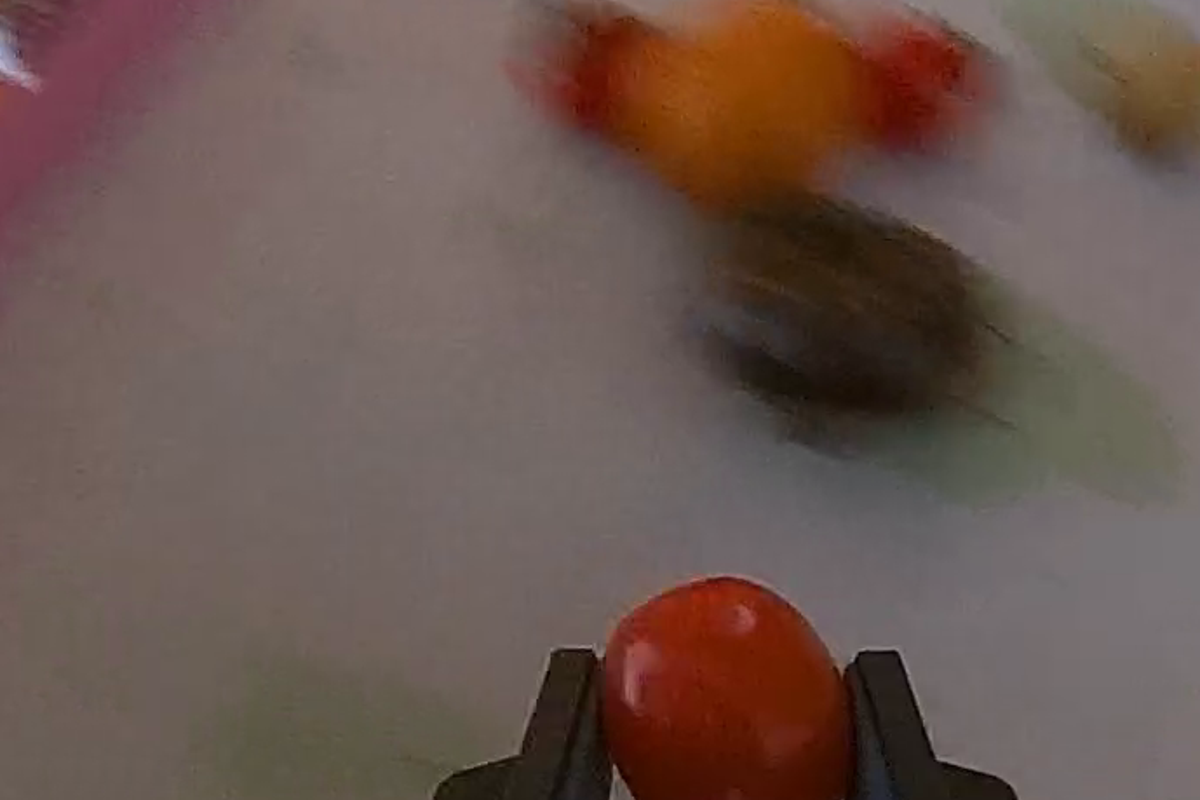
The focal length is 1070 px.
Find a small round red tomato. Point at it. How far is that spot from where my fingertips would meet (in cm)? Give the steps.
Where the fingertips would meet: pixel (731, 693), depth ≈ 12.9 cm
Small round red tomato: pixel (721, 692), depth ≈ 10.4 cm
Forward = object depth - fingertip depth = 10.4 - 12.9 = -2.5 cm
Right of the fingertips ≈ -0.1 cm
Down from the fingertips ≈ -0.7 cm
Distance = √(forward² + right² + down²) = √((-2.5)² + (-0.1)² + (-0.7)²) = 2.6 cm
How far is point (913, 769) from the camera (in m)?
0.095
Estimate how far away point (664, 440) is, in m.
0.182
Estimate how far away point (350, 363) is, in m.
0.187
